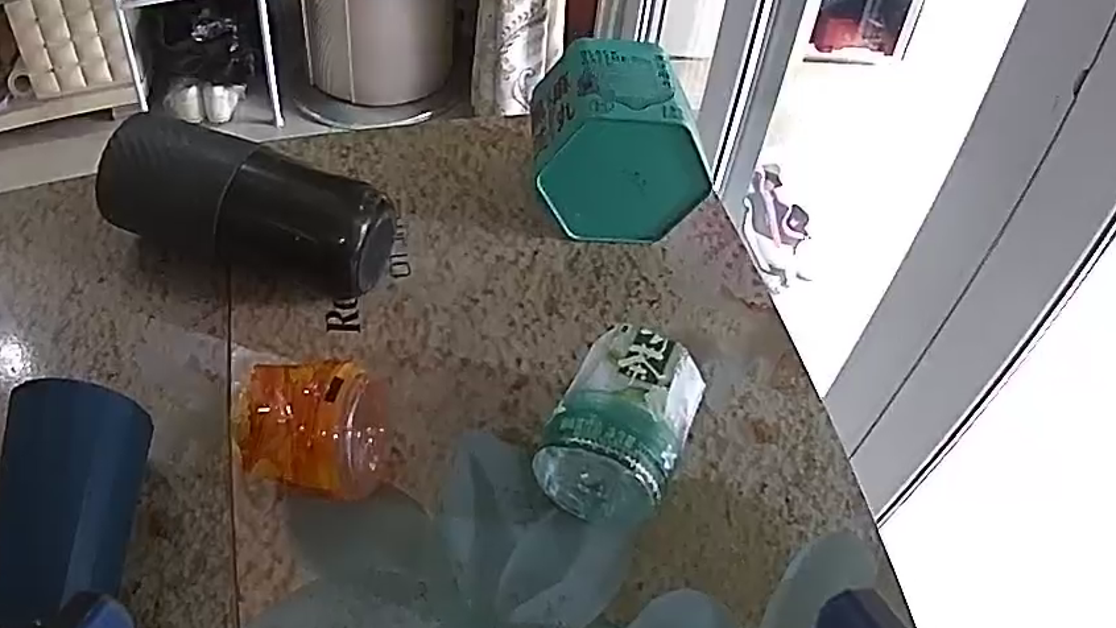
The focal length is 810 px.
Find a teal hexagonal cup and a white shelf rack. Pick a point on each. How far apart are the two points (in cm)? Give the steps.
Teal hexagonal cup: pixel (620, 169), depth ~ 46.4 cm
White shelf rack: pixel (129, 3), depth ~ 149.9 cm
Gap in the image plane ~ 105.9 cm
Depth gap = 149.9 - 46.4 = 103.5 cm
Total distance = sqrt(gap in the image plane**2 + depth gap**2) = sqrt(105.9**2 + 103.5**2) = 148.1 cm
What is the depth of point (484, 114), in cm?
176.9
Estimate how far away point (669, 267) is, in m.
0.50
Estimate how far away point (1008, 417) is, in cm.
70.4
